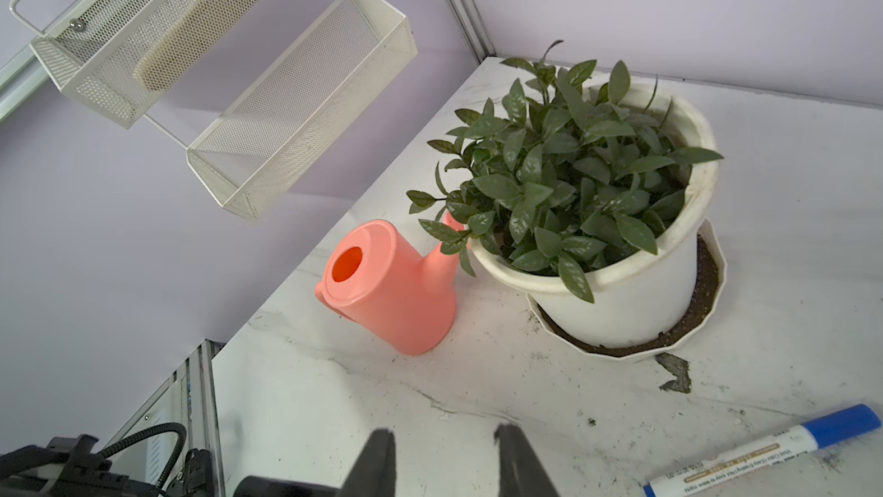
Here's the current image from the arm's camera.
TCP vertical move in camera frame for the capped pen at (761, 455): down
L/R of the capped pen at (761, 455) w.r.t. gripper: right
